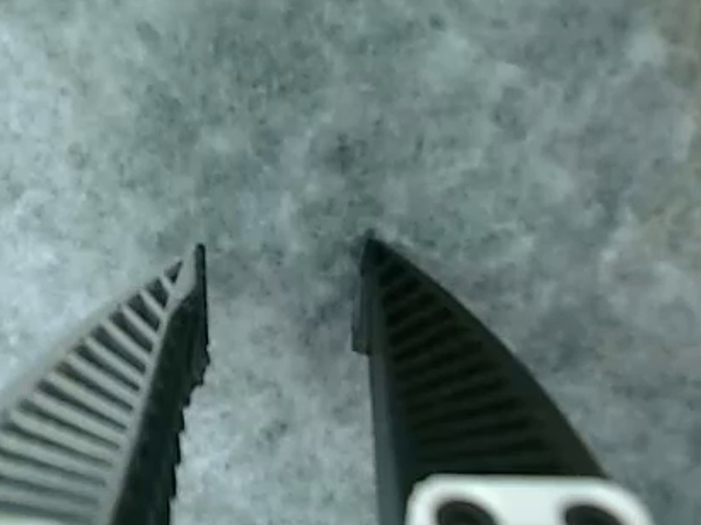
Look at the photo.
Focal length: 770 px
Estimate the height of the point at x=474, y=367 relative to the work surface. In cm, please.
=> 2.8 cm.
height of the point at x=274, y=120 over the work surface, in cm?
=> 0.0 cm.
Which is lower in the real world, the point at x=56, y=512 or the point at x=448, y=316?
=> The point at x=448, y=316.
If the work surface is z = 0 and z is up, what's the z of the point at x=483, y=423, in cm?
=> 3.8 cm.
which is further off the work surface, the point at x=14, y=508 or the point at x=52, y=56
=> The point at x=14, y=508.
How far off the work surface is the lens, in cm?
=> 11.3 cm.
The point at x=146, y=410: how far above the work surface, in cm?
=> 3.6 cm.
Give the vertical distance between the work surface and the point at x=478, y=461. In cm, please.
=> 4.4 cm.
